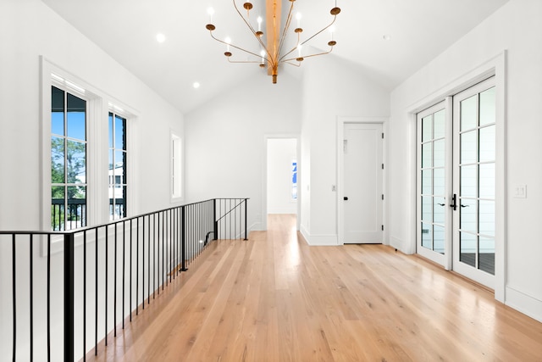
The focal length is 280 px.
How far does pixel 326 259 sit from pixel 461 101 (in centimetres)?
271

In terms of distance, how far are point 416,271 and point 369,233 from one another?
1.58 m

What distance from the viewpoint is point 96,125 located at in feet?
11.4

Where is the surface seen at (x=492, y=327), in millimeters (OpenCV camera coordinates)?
(1719, 1137, 2174)

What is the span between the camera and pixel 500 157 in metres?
2.68

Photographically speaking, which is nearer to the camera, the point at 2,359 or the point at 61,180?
the point at 2,359

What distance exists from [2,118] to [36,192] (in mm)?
635

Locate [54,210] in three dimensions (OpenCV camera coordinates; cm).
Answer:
(-235, 32, 304)

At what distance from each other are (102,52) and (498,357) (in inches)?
184

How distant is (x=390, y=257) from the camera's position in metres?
4.27

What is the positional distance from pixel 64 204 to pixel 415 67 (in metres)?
4.87

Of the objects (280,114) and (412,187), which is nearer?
(412,187)

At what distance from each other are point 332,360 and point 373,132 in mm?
4241

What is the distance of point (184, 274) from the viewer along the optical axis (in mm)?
3418

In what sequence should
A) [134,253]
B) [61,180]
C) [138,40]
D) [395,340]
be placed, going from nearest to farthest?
[395,340] < [61,180] < [138,40] < [134,253]

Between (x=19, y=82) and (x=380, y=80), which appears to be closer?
(x=19, y=82)

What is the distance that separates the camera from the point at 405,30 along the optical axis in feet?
11.8

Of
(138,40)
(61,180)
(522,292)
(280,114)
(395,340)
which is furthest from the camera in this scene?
(280,114)

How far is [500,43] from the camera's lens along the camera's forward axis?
269cm

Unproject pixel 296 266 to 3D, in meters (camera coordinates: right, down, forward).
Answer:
(0.35, 1.16, 3.80)

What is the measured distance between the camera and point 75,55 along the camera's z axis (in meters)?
2.88

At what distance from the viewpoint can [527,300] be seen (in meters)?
2.37

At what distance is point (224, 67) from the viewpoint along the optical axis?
5531mm
